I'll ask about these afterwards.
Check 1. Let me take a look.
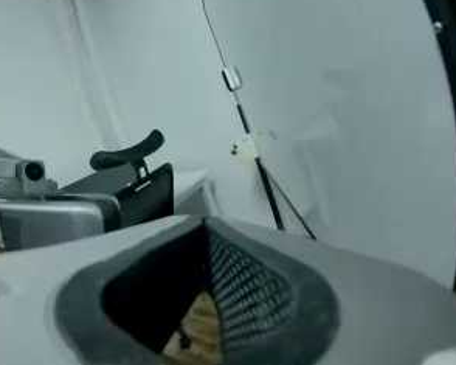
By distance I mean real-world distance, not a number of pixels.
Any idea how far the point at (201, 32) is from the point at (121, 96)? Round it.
Around 3 feet, point to point.
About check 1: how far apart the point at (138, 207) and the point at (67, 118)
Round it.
About 4 feet, straight-line.
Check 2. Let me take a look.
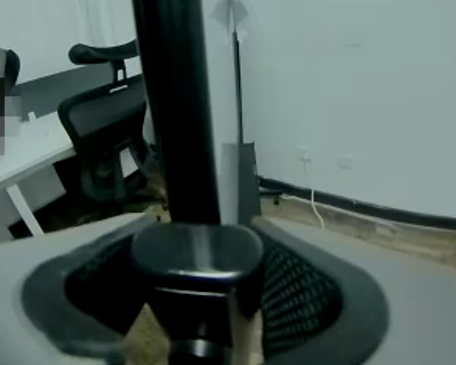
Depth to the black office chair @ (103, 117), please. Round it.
Estimated at 3 feet.
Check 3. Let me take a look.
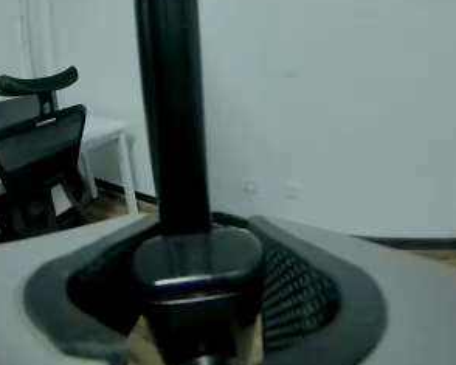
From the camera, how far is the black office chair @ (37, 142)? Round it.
Approximately 3 feet.
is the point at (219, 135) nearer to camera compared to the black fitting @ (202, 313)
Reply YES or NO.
NO
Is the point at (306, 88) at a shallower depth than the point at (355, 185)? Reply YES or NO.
YES
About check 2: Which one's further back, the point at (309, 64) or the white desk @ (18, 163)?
The farther one is the point at (309, 64).
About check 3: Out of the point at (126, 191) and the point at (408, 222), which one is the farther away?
The point at (126, 191) is further away.
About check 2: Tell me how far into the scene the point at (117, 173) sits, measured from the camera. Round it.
It's about 4 feet away.
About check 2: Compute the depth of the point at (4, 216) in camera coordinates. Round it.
Roughly 4 feet from the viewpoint.
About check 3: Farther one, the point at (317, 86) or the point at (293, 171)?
The more distant is the point at (293, 171).
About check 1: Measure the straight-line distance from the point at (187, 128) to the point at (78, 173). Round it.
~3 feet
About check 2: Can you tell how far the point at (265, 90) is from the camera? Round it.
Roughly 5 feet.
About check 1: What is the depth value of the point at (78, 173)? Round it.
About 6 feet.
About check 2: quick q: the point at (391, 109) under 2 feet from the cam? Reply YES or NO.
NO
